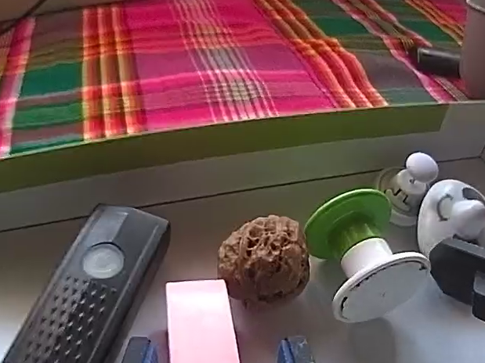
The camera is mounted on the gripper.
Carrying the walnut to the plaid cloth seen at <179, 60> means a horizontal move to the left in the frame.
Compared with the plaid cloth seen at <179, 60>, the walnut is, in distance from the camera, closer.
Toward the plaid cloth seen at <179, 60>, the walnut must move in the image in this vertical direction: up.
